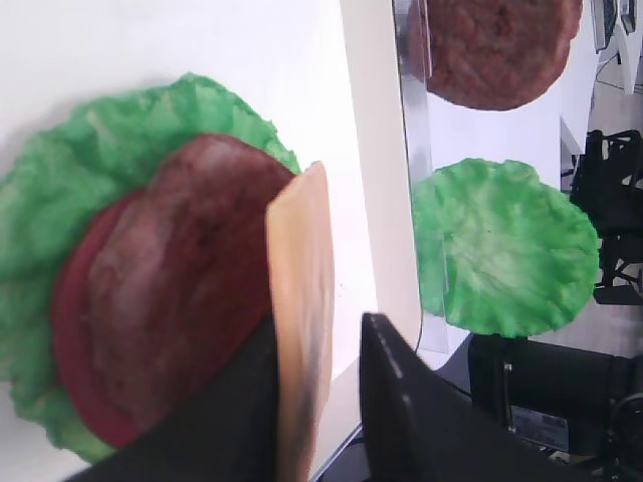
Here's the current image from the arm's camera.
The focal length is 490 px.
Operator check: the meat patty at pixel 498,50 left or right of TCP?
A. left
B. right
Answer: B
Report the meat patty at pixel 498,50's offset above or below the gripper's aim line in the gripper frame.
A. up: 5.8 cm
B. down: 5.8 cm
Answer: A
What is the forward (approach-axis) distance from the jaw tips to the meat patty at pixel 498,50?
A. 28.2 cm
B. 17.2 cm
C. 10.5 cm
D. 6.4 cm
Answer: B
